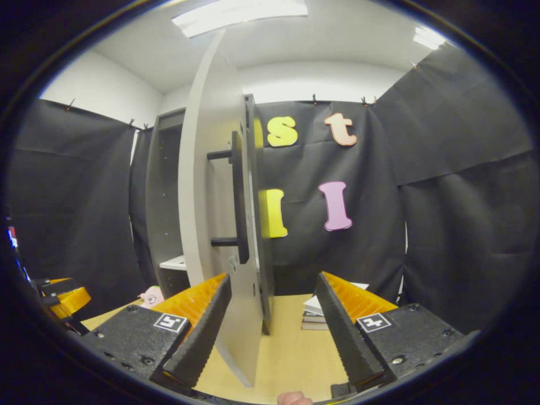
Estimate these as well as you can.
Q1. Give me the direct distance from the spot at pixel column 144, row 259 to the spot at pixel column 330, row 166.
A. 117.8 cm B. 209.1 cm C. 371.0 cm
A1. A

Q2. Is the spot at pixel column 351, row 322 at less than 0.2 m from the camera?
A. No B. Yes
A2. B

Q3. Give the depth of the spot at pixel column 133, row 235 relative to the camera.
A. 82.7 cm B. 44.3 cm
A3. A

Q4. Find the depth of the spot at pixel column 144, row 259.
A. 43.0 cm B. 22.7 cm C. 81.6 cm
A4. C

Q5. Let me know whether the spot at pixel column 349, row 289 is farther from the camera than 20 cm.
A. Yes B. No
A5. B

